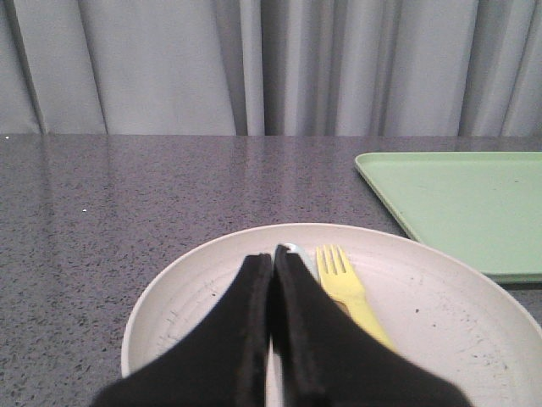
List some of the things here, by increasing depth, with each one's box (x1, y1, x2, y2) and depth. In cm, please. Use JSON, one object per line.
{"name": "white plate", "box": [121, 224, 542, 407], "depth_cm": 24.3}
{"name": "yellow fork", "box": [316, 245, 395, 351], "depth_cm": 26.8}
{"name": "white plastic utensil", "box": [283, 243, 320, 283], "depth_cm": 29.1}
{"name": "green cutting board", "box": [355, 152, 542, 283], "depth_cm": 38.7}

